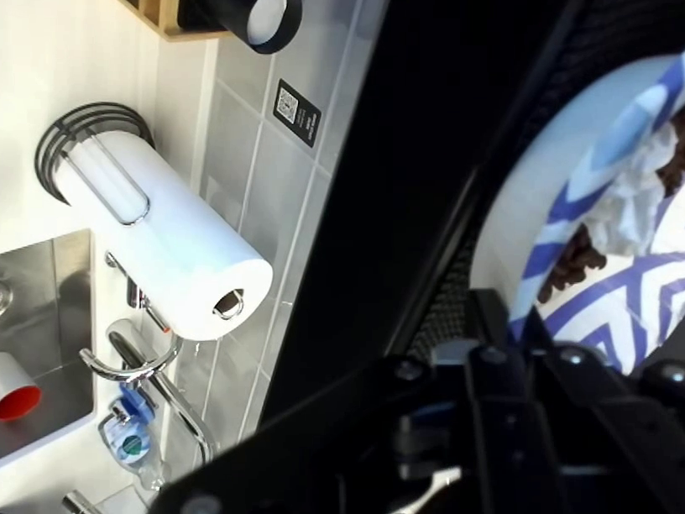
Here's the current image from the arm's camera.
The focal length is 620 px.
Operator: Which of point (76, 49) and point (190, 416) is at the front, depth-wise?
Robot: point (76, 49)
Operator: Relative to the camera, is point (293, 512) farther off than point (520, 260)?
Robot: nope
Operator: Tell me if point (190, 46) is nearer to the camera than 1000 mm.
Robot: yep
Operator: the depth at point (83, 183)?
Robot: about 808 mm
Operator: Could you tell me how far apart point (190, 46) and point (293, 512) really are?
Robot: about 826 mm
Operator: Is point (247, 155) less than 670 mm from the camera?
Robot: nope
